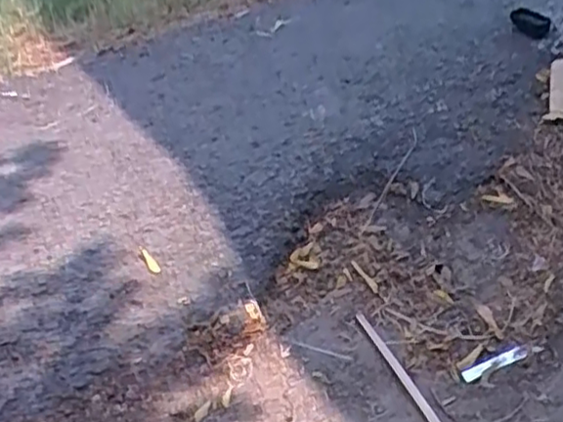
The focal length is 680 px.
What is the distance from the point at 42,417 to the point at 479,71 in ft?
4.282

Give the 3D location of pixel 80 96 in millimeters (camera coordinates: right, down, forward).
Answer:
(-574, -327, 1977)

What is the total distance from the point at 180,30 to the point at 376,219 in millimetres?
1223

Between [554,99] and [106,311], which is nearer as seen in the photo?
[106,311]

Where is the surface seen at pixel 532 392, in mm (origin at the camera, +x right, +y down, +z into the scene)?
(398, 288, 1068)

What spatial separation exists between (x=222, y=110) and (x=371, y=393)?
88.2 cm

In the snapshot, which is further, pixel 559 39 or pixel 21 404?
pixel 559 39

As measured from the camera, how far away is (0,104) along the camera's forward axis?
2104 millimetres

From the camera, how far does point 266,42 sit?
203.7cm

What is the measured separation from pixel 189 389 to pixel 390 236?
524 millimetres

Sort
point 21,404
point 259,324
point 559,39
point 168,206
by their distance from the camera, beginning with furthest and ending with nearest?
point 559,39
point 168,206
point 259,324
point 21,404

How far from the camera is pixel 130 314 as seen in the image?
1.214m

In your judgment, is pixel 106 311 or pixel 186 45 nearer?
pixel 106 311

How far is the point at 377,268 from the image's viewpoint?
4.317ft

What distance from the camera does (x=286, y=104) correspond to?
1699 mm

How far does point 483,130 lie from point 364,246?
0.439 metres

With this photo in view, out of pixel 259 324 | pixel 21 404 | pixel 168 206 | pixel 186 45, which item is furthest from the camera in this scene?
pixel 186 45

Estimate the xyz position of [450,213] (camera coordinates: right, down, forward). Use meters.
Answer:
(0.349, 0.006, 1.413)

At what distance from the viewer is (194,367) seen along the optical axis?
114.4 centimetres

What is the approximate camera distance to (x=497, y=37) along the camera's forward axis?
6.174 ft

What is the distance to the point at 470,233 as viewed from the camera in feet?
4.492

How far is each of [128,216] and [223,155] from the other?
26.4cm

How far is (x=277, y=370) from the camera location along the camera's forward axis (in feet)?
3.744
